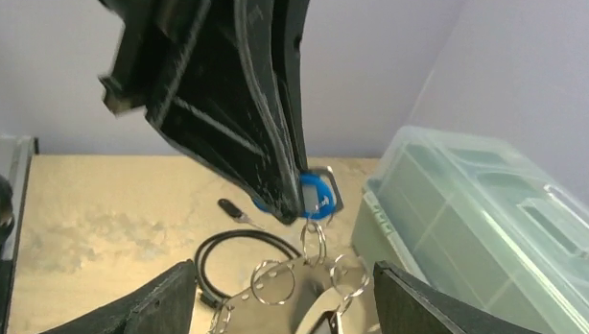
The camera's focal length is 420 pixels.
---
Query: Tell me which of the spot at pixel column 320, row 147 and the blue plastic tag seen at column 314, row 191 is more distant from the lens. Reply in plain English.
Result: Seen from the camera, of the spot at pixel column 320, row 147 and the blue plastic tag seen at column 314, row 191 the further one is the spot at pixel column 320, row 147.
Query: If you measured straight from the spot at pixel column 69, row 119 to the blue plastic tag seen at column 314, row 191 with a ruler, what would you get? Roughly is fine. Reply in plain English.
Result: Going straight from the spot at pixel column 69, row 119 to the blue plastic tag seen at column 314, row 191 covers 0.60 meters.
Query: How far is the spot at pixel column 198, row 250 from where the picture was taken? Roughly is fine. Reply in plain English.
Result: Relative to the camera, the spot at pixel column 198, row 250 sits at a depth of 0.56 meters.
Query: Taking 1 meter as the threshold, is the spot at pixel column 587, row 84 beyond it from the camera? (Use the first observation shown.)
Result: no
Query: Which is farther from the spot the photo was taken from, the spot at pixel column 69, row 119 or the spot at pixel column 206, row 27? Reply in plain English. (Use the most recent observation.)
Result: Between the spot at pixel column 69, row 119 and the spot at pixel column 206, row 27, the greater distance from the camera belongs to the spot at pixel column 69, row 119.
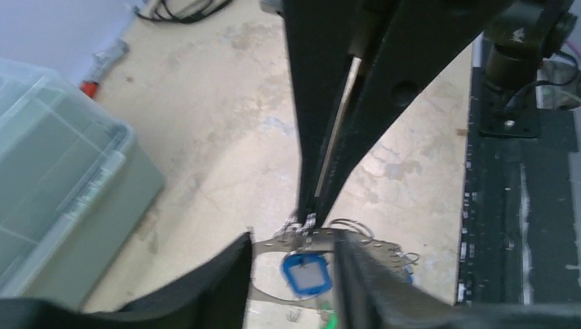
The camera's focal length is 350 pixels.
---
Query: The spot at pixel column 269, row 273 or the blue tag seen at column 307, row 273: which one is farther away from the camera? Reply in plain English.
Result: Depth comparison of the spot at pixel column 269, row 273 and the blue tag seen at column 307, row 273: the farther is the spot at pixel column 269, row 273.
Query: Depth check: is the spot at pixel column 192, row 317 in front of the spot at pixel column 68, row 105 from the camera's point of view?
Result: yes
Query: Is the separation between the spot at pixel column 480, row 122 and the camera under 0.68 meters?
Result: yes
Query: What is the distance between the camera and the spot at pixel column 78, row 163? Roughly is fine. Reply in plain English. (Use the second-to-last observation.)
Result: The camera's distance to the spot at pixel column 78, row 163 comes out to 0.65 meters.
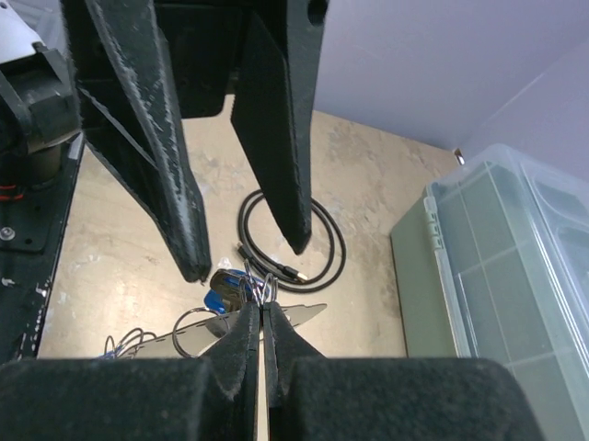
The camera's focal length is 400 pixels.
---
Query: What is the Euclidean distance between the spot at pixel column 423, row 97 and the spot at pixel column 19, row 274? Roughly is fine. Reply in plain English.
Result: The 3D distance between the spot at pixel column 423, row 97 and the spot at pixel column 19, row 274 comes to 0.72 meters.
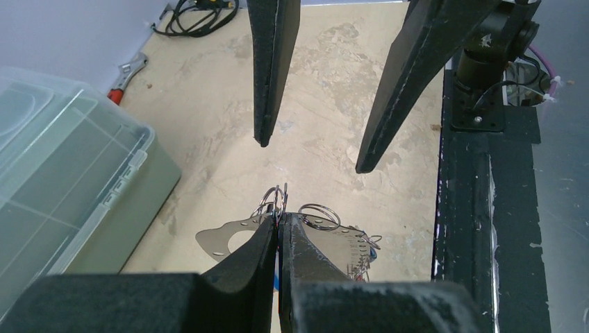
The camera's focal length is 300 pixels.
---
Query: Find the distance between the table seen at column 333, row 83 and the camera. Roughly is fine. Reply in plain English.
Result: From the lens, the table seen at column 333, row 83 is about 0.54 meters away.
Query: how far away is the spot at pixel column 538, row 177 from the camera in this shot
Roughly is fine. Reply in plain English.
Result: Seen from the camera, the spot at pixel column 538, row 177 lies at a depth of 0.38 meters.
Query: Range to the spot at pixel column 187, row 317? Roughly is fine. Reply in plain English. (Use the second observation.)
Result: In camera coordinates, the spot at pixel column 187, row 317 has a depth of 0.07 meters.
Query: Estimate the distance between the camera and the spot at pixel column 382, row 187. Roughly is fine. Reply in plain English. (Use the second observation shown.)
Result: As far as I can tell, the spot at pixel column 382, row 187 is 0.43 meters from the camera.
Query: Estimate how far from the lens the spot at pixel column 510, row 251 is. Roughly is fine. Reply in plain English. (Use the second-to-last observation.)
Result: The camera sees the spot at pixel column 510, row 251 at a depth of 0.43 meters.
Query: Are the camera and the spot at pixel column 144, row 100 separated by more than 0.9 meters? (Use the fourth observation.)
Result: no
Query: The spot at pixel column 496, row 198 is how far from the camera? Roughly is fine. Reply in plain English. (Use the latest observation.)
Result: The camera depth at the spot at pixel column 496, row 198 is 0.38 meters.
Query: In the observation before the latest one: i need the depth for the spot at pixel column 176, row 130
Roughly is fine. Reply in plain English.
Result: From where the picture was taken, the spot at pixel column 176, row 130 is about 0.11 meters away.
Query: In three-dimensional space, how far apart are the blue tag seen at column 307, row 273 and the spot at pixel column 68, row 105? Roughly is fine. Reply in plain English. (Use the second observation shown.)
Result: The blue tag seen at column 307, row 273 and the spot at pixel column 68, row 105 sit about 0.32 meters from each other.
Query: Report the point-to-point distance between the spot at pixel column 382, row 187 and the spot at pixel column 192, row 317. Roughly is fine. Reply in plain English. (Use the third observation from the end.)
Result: The spot at pixel column 382, row 187 and the spot at pixel column 192, row 317 are 0.38 meters apart.
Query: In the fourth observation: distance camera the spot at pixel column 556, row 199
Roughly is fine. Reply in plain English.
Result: Looking through the camera, the spot at pixel column 556, row 199 is about 0.36 meters away.
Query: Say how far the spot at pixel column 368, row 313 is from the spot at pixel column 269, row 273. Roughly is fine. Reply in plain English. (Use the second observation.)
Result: Between the spot at pixel column 368, row 313 and the spot at pixel column 269, row 273, the distance is 0.34 meters.
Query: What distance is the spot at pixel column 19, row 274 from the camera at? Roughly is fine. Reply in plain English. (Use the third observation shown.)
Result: The depth of the spot at pixel column 19, row 274 is 0.36 meters.
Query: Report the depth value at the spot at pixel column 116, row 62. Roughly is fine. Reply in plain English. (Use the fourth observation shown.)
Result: The camera depth at the spot at pixel column 116, row 62 is 0.72 meters.
